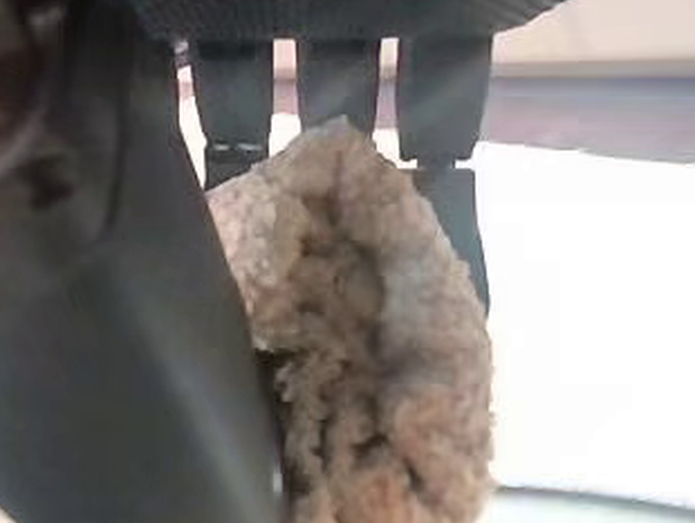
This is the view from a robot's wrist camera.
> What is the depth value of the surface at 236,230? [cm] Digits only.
8.3
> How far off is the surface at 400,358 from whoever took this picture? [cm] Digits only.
8.2
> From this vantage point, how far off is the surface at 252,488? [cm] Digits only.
7.3
